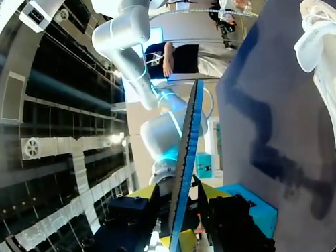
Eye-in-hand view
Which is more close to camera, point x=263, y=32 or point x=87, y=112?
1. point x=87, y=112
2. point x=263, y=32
2

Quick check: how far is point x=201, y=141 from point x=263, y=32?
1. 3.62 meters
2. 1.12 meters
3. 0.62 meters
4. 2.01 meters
4

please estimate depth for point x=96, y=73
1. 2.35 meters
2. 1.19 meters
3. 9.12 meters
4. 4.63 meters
4

